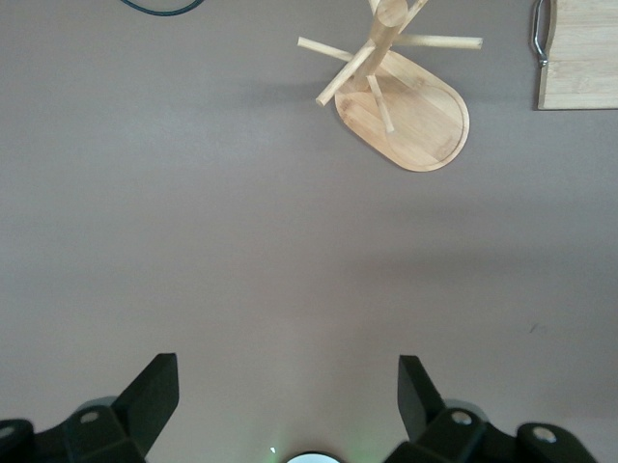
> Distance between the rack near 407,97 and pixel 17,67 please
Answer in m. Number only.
0.608
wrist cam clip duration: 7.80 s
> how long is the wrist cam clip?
7.80 s
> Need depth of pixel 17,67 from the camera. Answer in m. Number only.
0.584
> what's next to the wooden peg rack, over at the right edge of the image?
wooden board-like item with a metal handle
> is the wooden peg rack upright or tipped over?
The peg rack is standing upright.
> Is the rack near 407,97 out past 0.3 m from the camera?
Yes
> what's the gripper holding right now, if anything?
nothing
